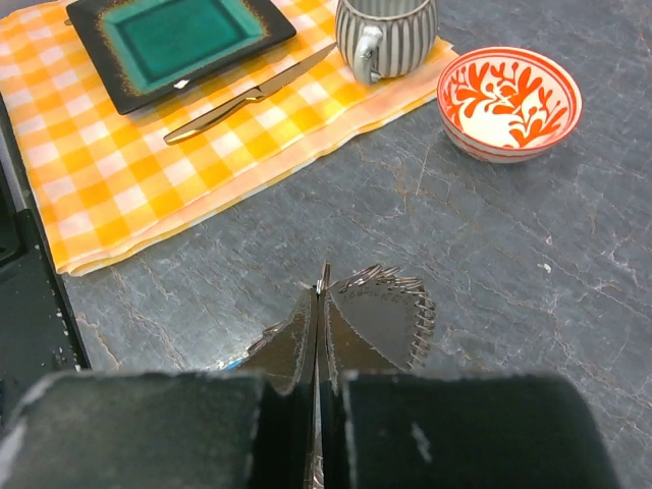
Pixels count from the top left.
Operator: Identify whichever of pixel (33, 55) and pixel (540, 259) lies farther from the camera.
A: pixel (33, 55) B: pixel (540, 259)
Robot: A
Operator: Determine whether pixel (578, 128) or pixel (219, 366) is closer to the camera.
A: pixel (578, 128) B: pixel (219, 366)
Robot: B
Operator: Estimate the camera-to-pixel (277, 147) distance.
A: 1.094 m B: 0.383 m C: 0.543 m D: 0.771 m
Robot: B
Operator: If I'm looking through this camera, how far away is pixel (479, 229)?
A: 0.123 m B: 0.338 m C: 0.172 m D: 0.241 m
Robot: B
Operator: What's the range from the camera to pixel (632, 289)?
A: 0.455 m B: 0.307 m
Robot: B
